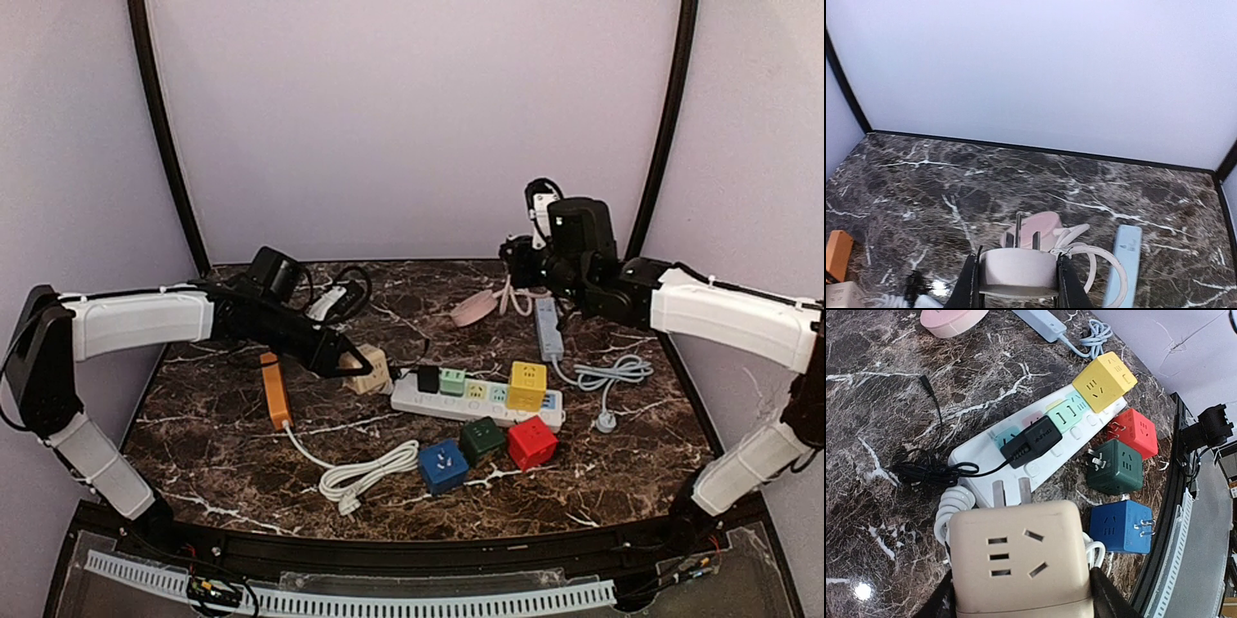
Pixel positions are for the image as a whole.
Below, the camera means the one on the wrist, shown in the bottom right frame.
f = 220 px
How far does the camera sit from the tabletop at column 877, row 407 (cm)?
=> 19.9 cm
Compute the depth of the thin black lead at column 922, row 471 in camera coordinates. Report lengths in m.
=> 0.196 m
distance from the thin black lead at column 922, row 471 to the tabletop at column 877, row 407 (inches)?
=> 3.7 in
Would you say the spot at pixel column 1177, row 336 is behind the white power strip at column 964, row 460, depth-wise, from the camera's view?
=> yes
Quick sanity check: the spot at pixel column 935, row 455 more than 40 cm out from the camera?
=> no
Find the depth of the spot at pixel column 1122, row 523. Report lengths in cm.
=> 22.4 cm
